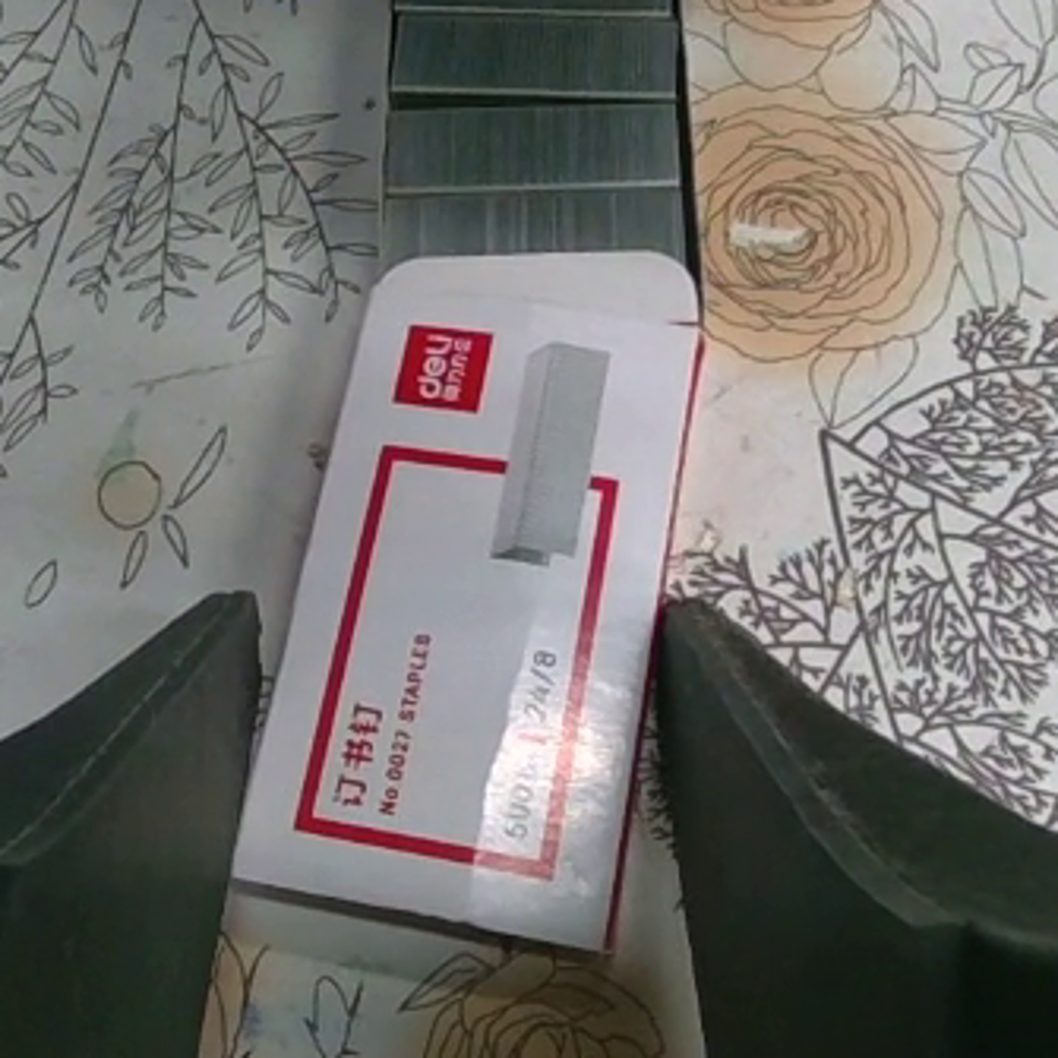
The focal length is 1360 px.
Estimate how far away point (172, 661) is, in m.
0.120
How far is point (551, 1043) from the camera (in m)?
0.139
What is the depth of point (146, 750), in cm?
10.2
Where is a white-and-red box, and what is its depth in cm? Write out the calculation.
Position in the image: (440, 775)
Edges: (419, 913), (535, 256)
Apparent span = √((535 - 419)² + (913 - 256)²) = 667 px
True span ≈ 7.4 cm
Depth = focal length · true span / apparent span = 1360 · 7.4 / 667 = 15.1 cm
